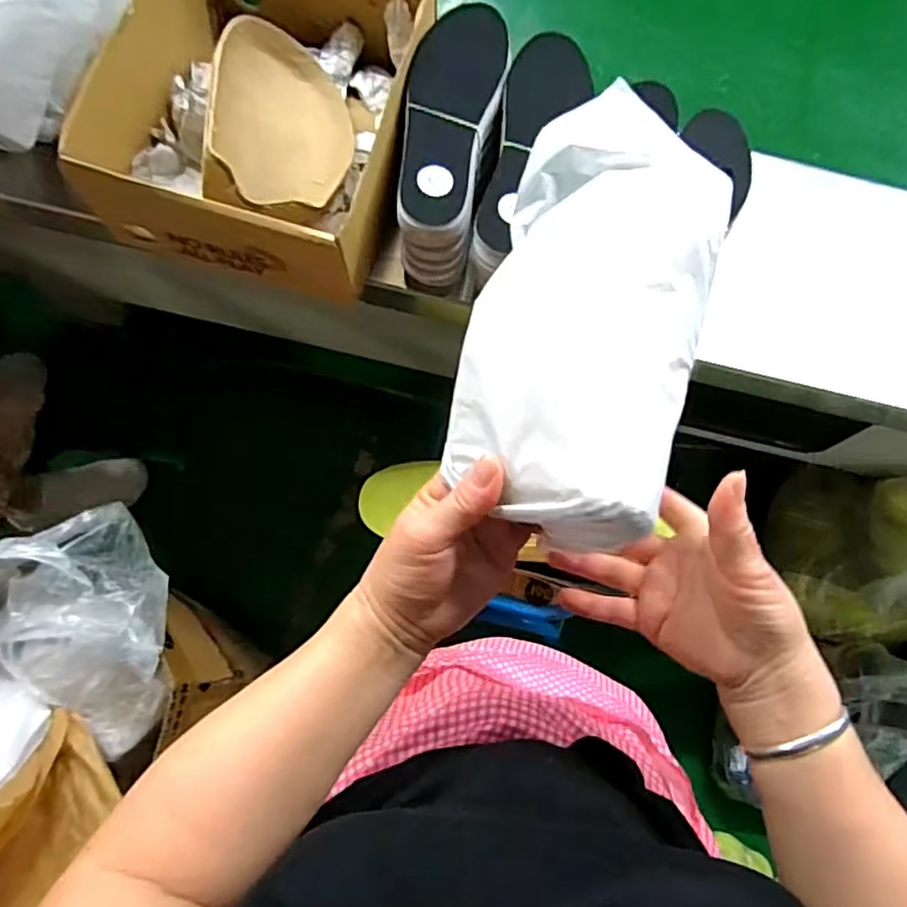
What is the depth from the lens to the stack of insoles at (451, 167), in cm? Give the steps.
Edge pixels: (474, 2), (414, 289)
True size parallel to the image plane ≈ 24.6 cm
Size in pixels = √((474 − 414)² + (289 − 2)²) = 293 px
Focal length ≈ 620 px
Depth = focal length × true size / size in pixels = 620 × 24.6 / 293 = 52.1 cm
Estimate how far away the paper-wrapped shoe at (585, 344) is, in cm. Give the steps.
Edge pixels: (621, 79), (517, 524)
True size parallel to the image plane ≈ 22.6 cm
Size in pixels = √((621 − 517)² + (524 − 79)²) = 457 px
Depth = focal length × true size / size in pixels = 620 × 22.6 / 457 = 30.7 cm
